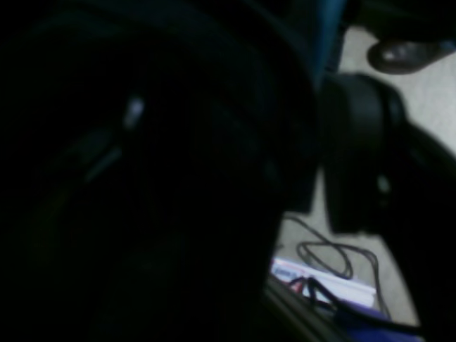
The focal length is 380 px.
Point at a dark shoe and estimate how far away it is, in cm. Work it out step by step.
Position in the image: (399, 57)
Edges: (367, 57), (444, 57)
Span in pixels = 444 - 367 = 77 px
Real span ≈ 20.1 cm
Distance from the camera = focal length * real span / span in pixels = 380 * 20.1 / 77 = 99.2 cm
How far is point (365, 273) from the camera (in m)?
0.991
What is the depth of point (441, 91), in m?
1.059
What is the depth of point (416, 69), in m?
1.035
